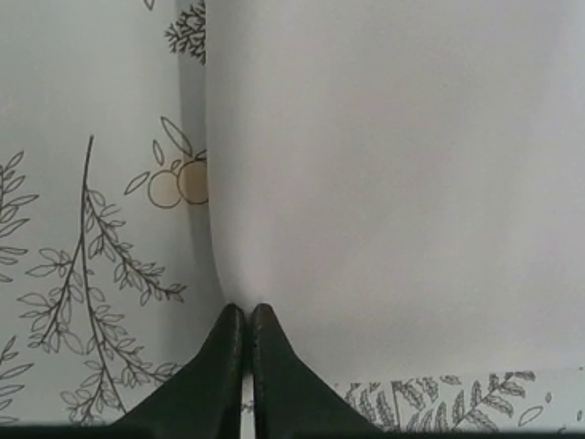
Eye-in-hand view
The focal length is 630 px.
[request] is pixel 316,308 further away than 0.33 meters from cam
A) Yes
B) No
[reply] B
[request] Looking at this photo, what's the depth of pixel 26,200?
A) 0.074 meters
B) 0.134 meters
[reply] B
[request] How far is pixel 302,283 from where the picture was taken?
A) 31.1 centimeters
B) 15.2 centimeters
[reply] B
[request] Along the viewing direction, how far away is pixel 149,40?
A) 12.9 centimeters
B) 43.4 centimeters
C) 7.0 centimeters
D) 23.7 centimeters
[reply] A
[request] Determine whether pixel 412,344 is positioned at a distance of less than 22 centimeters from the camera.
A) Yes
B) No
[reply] A
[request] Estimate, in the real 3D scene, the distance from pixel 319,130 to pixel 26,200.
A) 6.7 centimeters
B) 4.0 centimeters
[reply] A
